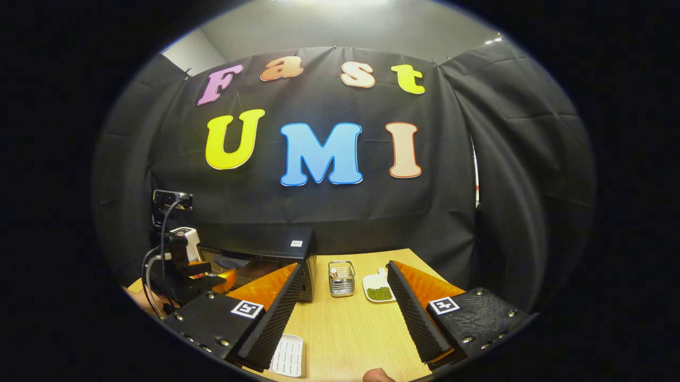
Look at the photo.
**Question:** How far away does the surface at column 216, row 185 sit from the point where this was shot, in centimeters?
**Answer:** approx. 60.8 cm

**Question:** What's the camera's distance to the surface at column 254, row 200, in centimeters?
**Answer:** approx. 63.5 cm

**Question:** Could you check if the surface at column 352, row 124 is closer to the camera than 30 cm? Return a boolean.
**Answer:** false

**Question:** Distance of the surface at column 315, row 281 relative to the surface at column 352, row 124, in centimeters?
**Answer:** approx. 70.4 cm

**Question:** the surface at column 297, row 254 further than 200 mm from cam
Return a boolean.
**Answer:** true

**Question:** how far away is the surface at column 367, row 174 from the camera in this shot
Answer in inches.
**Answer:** approx. 27.3 in

